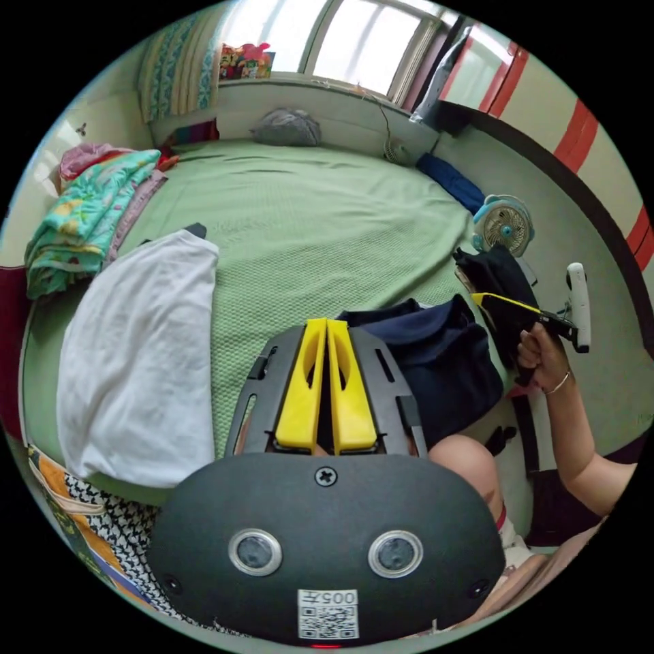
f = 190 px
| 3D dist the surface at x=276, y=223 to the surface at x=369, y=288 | 28 cm |
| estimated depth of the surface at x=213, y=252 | 28 cm |
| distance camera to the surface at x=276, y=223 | 42 cm |
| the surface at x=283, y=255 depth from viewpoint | 37 cm |
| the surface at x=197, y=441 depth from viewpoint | 19 cm |
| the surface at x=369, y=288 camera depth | 39 cm |
